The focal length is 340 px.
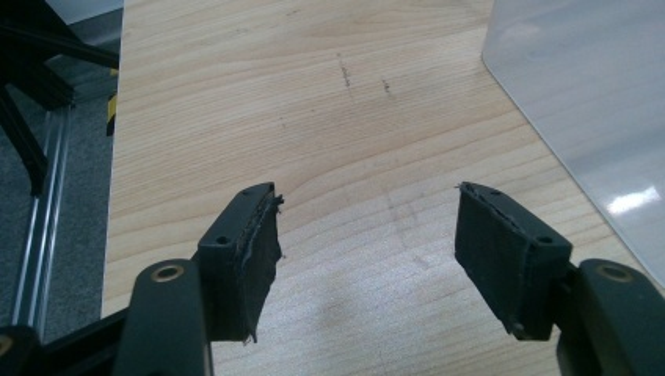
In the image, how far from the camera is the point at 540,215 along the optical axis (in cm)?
15.0

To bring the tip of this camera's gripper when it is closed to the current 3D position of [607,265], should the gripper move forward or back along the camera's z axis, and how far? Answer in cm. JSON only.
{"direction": "back", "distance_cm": 4.6}

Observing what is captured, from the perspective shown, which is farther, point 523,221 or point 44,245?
point 44,245

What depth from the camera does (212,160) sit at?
0.627ft

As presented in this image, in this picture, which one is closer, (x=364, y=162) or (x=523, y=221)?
(x=523, y=221)

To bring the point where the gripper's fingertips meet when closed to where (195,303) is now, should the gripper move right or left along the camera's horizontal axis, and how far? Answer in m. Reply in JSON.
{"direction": "left", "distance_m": 0.034}

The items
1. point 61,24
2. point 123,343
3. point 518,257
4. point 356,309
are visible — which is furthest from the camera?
point 61,24

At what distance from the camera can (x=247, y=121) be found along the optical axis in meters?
0.201

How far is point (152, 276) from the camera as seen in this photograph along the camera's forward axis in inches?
2.53

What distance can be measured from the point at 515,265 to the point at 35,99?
144.2 cm

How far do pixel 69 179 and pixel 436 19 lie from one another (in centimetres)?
114.5

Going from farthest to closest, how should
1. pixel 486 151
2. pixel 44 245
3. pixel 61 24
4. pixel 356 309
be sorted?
pixel 61 24 → pixel 44 245 → pixel 486 151 → pixel 356 309

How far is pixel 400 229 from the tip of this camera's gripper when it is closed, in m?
0.051

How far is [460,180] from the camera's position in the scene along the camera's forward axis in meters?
0.164

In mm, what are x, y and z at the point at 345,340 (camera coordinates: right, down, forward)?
(6, 63, 138)

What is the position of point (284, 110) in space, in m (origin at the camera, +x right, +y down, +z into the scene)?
(-0.028, -0.045, 0.201)

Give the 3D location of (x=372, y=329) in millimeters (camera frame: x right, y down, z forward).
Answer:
(17, 59, 139)

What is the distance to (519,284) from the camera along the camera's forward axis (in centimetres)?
7.2

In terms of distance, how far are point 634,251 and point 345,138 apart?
0.136m

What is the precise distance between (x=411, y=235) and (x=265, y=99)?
11.9 centimetres

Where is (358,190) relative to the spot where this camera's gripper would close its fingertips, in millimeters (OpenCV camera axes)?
(3, -5, 57)

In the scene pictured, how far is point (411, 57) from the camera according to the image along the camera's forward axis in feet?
0.675

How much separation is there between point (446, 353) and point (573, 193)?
0.092 metres

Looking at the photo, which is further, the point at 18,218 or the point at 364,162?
the point at 18,218

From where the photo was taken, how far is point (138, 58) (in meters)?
0.242

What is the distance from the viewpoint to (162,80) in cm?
22.8

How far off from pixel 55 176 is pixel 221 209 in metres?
1.127
